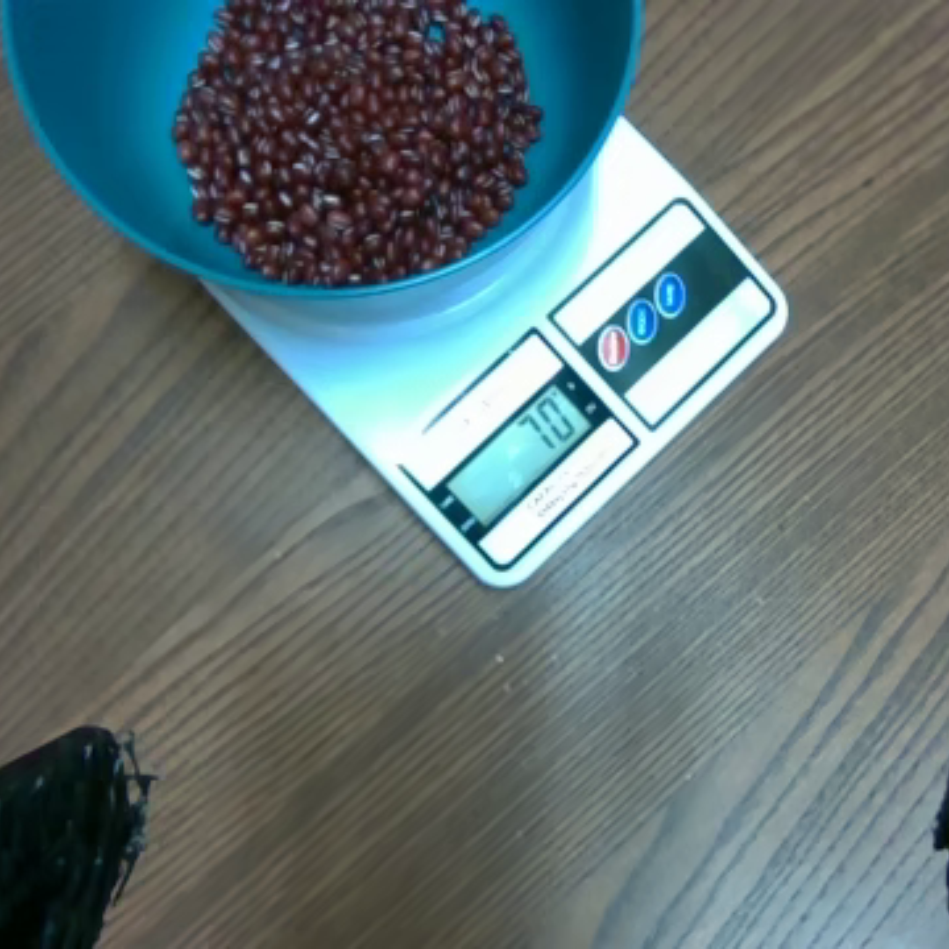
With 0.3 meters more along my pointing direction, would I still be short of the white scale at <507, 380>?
no
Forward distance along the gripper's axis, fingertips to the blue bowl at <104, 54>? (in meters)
0.209 meters in the pointing direction.
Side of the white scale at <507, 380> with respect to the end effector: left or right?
I'm going with left.
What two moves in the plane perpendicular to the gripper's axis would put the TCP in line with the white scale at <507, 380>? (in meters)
It's 0.014 meters left and 0.029 meters down.
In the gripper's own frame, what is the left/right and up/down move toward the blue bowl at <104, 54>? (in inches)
Go 5.2 inches left and 2.9 inches up.
